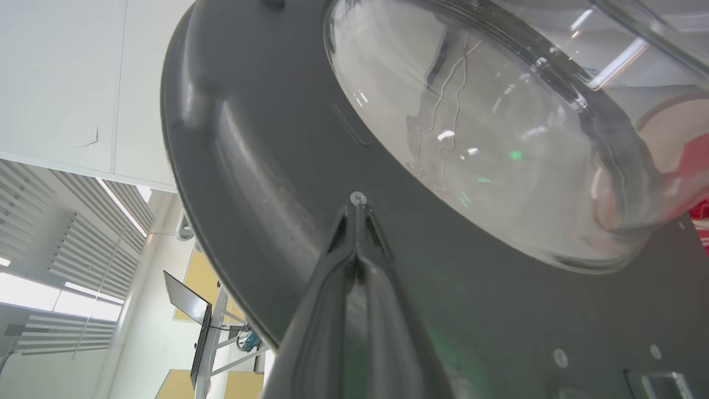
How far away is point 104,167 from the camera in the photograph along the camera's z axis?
94.2 centimetres

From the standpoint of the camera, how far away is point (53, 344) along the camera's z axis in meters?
2.48

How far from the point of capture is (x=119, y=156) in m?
0.94
